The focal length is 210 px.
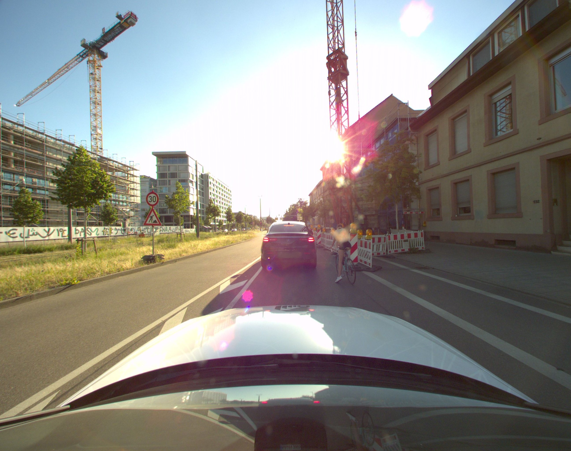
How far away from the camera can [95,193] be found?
10.9 metres

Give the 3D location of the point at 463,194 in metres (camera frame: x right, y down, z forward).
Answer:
(9.92, -1.67, 12.16)

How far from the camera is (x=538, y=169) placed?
333 inches

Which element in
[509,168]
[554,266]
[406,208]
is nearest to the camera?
[554,266]

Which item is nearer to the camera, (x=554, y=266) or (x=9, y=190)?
(x=554, y=266)

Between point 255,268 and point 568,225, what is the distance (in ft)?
39.5

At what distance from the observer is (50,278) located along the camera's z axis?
5947 millimetres

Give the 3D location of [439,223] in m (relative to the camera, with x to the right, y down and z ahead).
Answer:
(9.73, -0.05, 13.85)

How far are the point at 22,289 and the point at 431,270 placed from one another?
36.2ft

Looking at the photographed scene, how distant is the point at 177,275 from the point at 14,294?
3.26 meters

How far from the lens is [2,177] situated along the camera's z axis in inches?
1322

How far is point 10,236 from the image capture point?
30.5 metres

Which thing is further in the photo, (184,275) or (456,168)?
(456,168)

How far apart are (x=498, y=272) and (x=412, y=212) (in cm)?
939

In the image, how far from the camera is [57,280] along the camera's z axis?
580 cm

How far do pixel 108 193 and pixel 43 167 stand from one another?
49.7 metres

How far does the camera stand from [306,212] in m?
43.6

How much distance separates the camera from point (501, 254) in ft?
28.3

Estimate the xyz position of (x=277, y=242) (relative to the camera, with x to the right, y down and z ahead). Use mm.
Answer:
(-408, 591, 7109)

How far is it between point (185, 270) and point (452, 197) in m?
14.7

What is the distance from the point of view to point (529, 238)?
880cm

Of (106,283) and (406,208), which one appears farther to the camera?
(406,208)

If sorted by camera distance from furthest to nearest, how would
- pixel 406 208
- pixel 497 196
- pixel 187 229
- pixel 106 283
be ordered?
1. pixel 187 229
2. pixel 406 208
3. pixel 497 196
4. pixel 106 283
